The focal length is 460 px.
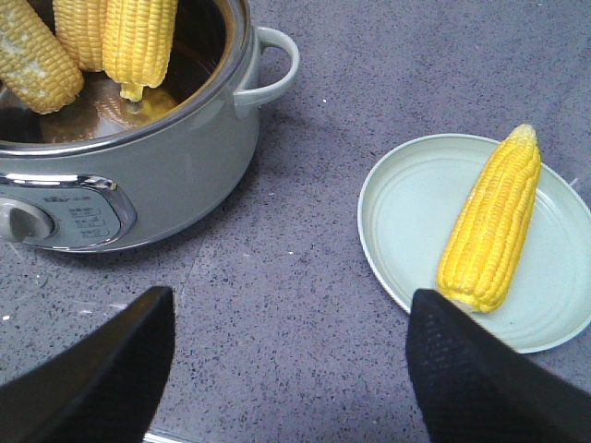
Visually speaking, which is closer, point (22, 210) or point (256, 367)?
point (22, 210)

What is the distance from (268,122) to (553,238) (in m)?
0.27

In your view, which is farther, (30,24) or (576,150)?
(576,150)

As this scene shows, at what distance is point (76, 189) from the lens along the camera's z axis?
26.4 cm

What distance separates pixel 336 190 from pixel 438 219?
91 mm

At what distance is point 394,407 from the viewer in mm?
317

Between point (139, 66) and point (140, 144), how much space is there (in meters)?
0.12

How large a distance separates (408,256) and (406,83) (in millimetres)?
214

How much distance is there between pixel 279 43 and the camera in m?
0.33

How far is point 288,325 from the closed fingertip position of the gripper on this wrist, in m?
0.23

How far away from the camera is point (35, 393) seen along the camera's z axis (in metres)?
0.07

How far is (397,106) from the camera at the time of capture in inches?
18.65

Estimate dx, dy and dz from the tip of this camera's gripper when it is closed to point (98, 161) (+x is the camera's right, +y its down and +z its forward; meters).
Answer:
(-0.110, -0.057, 0.137)

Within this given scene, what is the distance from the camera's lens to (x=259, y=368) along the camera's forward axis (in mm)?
325

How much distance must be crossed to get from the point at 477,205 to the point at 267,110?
22.0 cm

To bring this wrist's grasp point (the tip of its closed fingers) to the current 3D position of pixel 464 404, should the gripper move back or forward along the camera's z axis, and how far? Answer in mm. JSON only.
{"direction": "back", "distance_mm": 33}

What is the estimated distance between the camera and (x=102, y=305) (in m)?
0.34

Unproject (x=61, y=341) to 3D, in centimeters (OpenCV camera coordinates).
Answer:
(-16.5, 9.4, 32.6)

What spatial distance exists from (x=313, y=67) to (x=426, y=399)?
43.8 cm

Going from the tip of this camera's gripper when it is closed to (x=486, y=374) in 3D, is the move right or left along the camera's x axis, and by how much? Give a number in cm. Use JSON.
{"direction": "right", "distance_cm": 3.3}

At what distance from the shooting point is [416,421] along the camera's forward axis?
1.026ft

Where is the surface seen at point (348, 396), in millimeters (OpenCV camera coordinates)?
(37, 130, 318)

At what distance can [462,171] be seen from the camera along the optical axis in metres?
0.41

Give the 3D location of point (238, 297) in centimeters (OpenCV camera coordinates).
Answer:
(-4.3, 6.9, 35.2)

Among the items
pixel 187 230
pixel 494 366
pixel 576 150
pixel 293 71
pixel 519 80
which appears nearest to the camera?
pixel 494 366

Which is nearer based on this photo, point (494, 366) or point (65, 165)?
point (494, 366)

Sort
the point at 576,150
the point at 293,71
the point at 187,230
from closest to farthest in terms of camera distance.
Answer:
the point at 293,71
the point at 187,230
the point at 576,150
